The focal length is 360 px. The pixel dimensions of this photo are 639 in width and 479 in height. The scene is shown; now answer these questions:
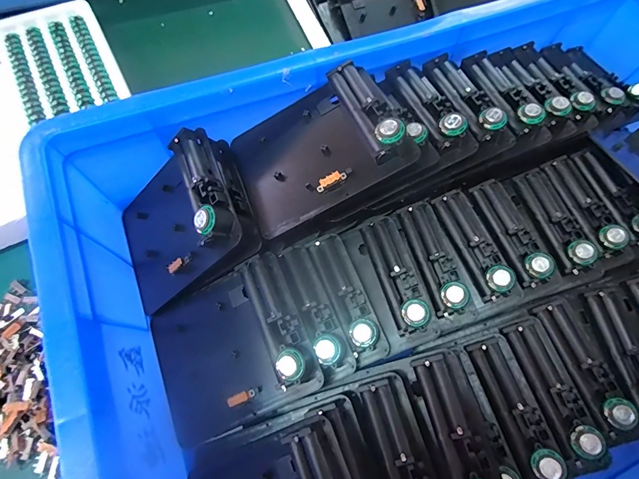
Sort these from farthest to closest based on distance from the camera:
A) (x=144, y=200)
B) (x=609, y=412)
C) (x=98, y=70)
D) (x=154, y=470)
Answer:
(x=98, y=70) > (x=144, y=200) > (x=609, y=412) > (x=154, y=470)

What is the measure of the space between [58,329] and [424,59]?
0.348m

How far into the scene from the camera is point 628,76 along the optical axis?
0.400 metres

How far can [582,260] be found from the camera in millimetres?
296

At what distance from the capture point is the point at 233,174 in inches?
12.02

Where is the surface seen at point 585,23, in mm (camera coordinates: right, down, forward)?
(288, -234, 389)

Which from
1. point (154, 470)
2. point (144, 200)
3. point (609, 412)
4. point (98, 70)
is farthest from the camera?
point (98, 70)

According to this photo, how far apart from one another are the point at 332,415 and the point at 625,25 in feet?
1.631

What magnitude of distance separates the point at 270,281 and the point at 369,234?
9.3 cm

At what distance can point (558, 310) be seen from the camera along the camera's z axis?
0.945 ft

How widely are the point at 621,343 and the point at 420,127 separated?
233 mm

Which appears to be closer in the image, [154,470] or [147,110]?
[154,470]

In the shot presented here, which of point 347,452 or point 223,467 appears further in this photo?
point 223,467

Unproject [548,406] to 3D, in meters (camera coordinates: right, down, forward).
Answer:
(0.166, 0.121, 0.261)

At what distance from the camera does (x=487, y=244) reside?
1.000ft

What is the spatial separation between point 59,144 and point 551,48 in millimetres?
475

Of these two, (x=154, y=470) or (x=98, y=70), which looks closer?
(x=154, y=470)

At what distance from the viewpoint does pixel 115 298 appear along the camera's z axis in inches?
10.83

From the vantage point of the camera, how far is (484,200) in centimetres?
32.6

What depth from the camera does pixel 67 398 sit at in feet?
0.625

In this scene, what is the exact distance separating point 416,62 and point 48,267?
1.081ft

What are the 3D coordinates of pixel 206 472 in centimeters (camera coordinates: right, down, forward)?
(-8.4, 17.3, 26.8)

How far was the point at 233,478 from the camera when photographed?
0.258 meters
